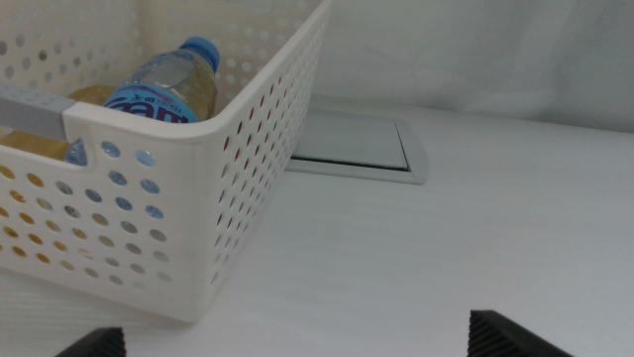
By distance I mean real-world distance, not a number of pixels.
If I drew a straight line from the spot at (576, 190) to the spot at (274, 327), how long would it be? 12.3 inches
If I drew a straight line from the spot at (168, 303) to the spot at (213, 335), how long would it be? 1.3 inches
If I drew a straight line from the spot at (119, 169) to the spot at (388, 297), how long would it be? 7.6 inches
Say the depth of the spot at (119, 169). 7.4 inches
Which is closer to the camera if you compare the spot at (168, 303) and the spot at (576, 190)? the spot at (168, 303)
